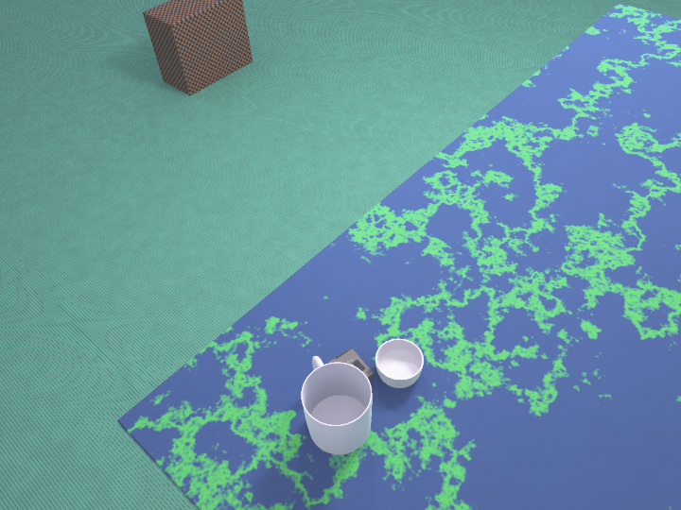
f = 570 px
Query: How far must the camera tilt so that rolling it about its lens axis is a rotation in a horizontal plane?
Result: Approx. 43°.
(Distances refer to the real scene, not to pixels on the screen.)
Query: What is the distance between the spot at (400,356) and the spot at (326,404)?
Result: Approx. 14.3 cm.
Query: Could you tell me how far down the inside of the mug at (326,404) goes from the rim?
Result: Approx. 8.8 cm.
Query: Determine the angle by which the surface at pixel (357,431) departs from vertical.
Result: Approx. 1°.
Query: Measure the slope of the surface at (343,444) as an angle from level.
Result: Approx. 88°.
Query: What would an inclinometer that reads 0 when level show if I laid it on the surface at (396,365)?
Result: Approx. 0°.
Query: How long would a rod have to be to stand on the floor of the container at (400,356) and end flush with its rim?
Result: Approx. 2.4 cm.
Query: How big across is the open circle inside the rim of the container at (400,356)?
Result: Approx. 7.0 cm.
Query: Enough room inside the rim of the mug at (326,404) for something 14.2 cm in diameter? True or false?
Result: False.
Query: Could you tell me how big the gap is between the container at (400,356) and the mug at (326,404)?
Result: Approx. 4.7 cm.
